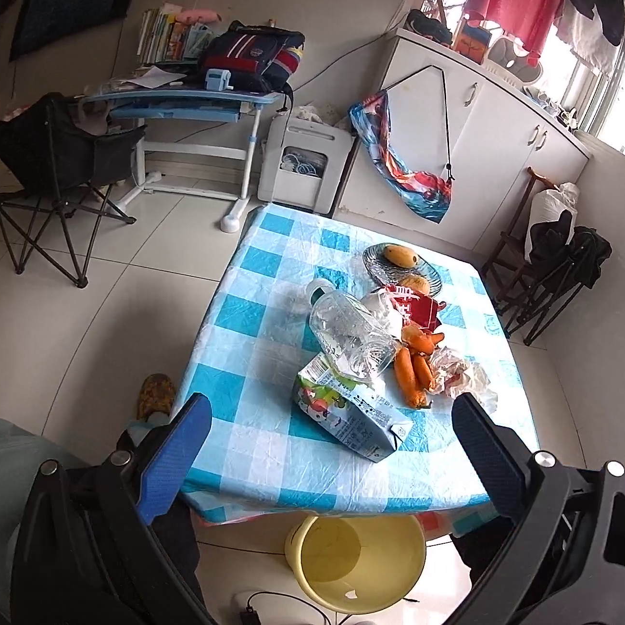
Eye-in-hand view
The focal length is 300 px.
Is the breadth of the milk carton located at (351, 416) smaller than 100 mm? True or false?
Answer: True.
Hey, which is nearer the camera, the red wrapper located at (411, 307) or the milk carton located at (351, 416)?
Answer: The milk carton is nearer the lens.
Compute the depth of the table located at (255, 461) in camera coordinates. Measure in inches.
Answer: Approximately 10 in.
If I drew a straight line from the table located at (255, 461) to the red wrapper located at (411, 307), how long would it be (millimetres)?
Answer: roughly 297 mm
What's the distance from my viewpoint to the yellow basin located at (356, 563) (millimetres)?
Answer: Depth: 471 mm.
